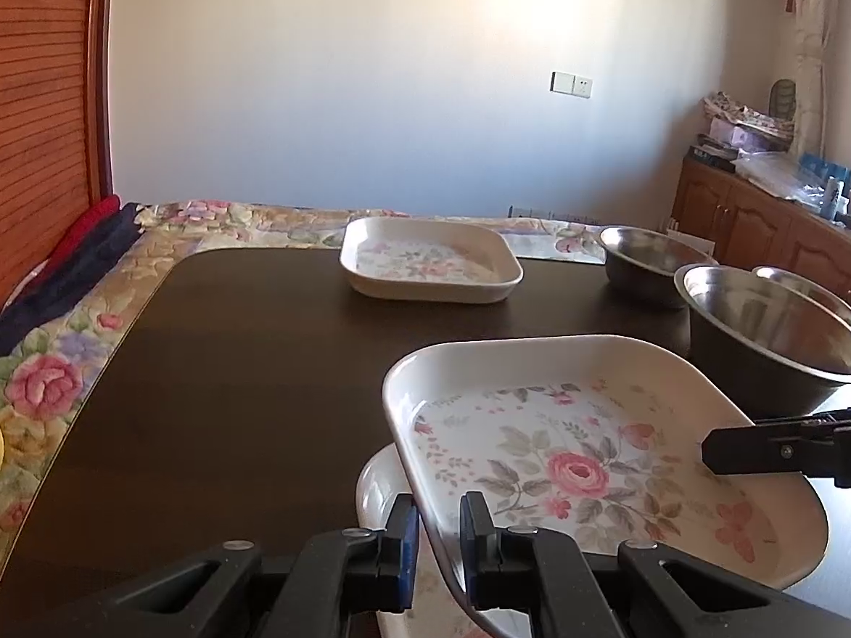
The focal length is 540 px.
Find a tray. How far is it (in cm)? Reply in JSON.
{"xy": [393, 259], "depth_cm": 45.3}
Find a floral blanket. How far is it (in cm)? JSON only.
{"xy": [42, 384], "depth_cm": 55.9}
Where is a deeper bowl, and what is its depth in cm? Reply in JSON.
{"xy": [767, 328], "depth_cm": 38.8}
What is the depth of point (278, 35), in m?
1.611
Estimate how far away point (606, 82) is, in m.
1.838
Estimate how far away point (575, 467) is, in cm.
18.7
